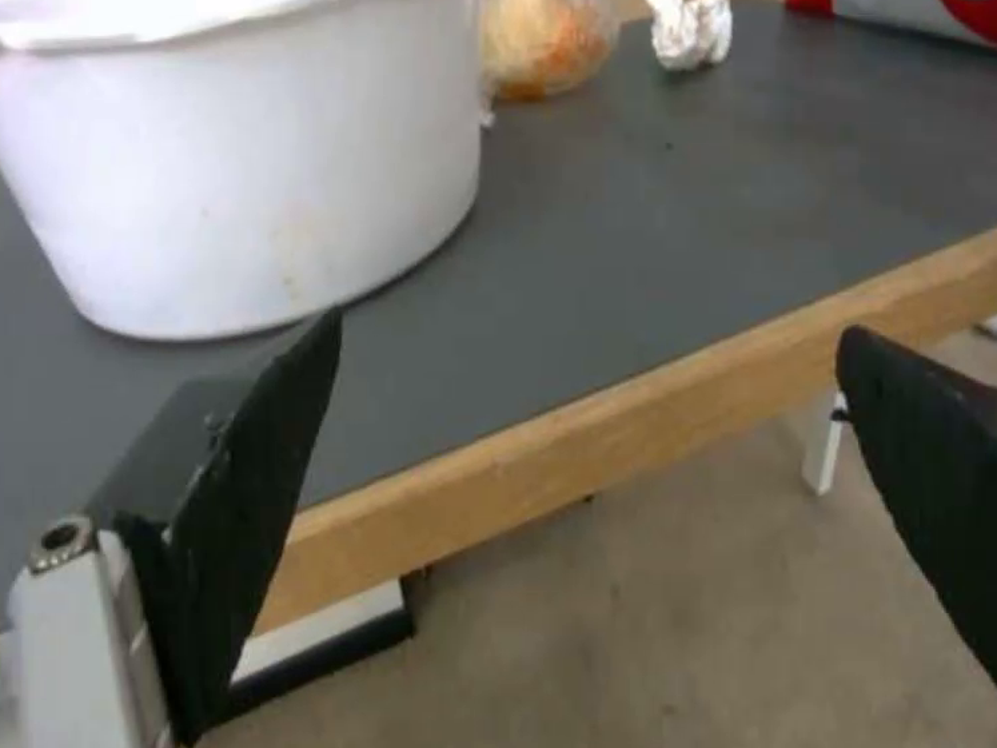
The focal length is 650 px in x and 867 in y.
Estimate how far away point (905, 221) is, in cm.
25.2
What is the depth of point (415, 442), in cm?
17.7
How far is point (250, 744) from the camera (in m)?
0.991
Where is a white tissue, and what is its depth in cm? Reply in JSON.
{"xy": [692, 30], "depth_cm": 42.0}
